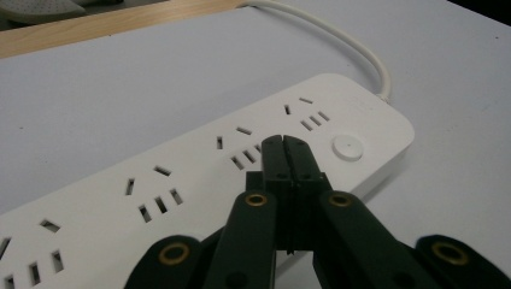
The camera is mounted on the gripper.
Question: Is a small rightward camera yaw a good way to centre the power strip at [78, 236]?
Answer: No

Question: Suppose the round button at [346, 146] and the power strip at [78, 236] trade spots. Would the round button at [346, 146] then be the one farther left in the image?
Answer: Yes

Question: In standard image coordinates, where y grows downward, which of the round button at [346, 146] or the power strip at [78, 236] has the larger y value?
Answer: The power strip

